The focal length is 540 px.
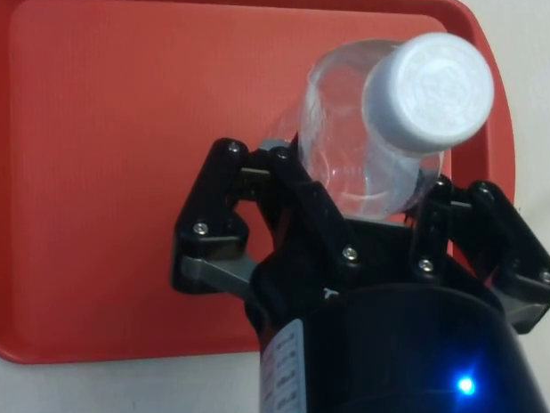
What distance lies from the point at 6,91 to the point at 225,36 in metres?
0.16

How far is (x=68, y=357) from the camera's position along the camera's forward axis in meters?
0.38

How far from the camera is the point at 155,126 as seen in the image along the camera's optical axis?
1.294 feet

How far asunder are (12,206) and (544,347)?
420mm

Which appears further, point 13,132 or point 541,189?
point 541,189

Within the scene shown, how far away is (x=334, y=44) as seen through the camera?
416mm

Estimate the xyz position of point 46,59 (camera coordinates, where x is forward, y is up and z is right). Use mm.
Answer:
(384, 103, -159)

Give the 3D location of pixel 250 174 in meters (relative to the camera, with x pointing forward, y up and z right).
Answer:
(0.187, 0.011, -0.008)

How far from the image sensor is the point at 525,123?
44.1cm

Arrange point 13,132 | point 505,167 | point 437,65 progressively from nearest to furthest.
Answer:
point 437,65
point 13,132
point 505,167

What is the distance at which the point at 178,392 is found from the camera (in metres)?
0.39

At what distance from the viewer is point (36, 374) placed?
0.38m

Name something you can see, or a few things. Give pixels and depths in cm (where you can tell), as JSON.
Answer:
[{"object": "cap", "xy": [428, 80], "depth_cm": 15.7}, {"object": "bottle", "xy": [348, 154]}, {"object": "red tray", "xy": [126, 127], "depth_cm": 39.1}]

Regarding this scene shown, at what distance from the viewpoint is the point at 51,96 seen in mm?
384

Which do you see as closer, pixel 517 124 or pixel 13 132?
pixel 13 132

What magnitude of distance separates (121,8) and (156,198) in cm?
13.7

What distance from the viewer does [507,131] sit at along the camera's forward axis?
1.337 ft

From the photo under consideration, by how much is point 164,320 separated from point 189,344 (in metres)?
0.03
